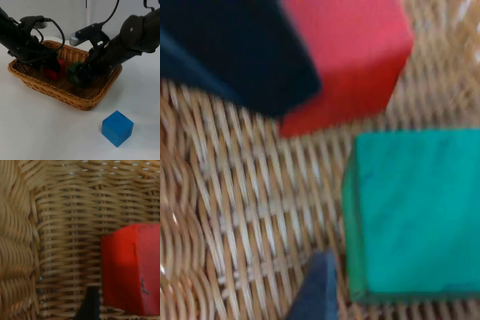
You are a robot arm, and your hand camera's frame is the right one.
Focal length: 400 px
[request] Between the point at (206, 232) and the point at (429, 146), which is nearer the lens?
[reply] point at (429, 146)
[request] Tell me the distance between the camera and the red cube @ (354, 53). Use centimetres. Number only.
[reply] 13.5
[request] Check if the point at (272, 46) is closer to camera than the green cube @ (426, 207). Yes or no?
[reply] Yes.
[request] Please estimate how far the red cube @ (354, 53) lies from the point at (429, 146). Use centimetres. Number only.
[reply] 3.8
